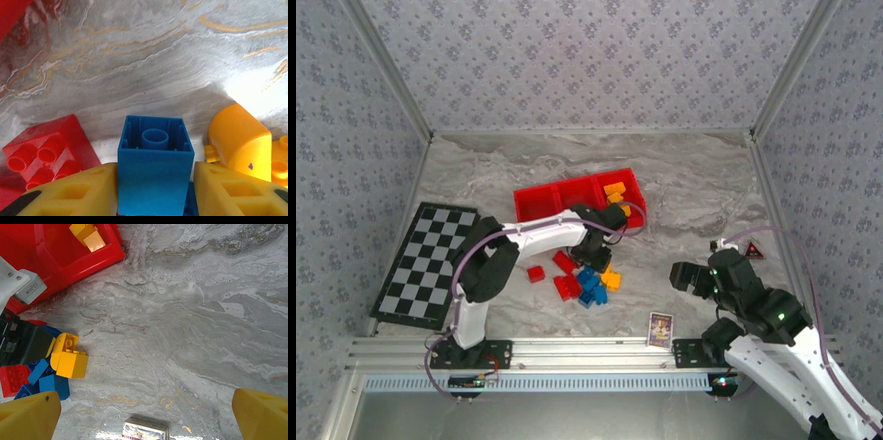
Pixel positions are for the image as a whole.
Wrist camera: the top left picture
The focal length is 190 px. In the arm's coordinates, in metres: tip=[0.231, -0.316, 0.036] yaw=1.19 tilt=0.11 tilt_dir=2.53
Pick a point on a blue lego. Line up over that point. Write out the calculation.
Blue lego: at (155, 175)
Spot straight below the gripper: (156, 172)
Error right in the picture ≈ -0.001 m
Error up in the picture ≈ 0.007 m
Picture right, in the arm's axes = (cos(yaw), sin(yaw)) = (cos(1.19), sin(1.19)) = (0.372, 0.928)
Picture up, in the arm's axes = (-sin(yaw), cos(yaw)) = (-0.928, 0.372)
Move = error right * picture right + error up * picture up = -0.001 * (0.372, 0.928) + 0.007 * (-0.928, 0.372) = (-0.007, 0.002) m
Goal = tip + move = (0.231, -0.316) + (-0.007, 0.002) = (0.224, -0.314) m
Distance to move = sqrt((-0.007)^2 + 0.002^2) = 0.007 m
Lined up before the move (within 0.02 m)? 0.007 < 0.02, so yes
